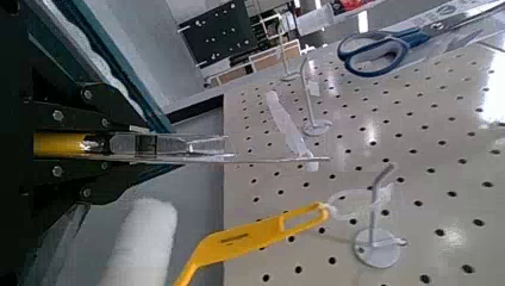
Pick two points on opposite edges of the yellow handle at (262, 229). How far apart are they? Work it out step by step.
True span ≈ 10.3 cm
Endpoints: (184, 266), (324, 202)
Apparent span = √((324 - 184)² + (266 - 202)²) = 154 px
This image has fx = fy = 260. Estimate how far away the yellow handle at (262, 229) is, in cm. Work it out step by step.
Distance from the camera = focal length · true span / apparent span = 260 · 10.3 / 154 = 17.4 cm
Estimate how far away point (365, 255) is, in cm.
20.5
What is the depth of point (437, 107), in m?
0.302
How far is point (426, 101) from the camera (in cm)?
31.4
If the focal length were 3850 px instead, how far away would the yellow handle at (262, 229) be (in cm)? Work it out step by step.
Distance from the camera = focal length · true span / apparent span = 3850 · 10.3 / 154 = 257.5 cm
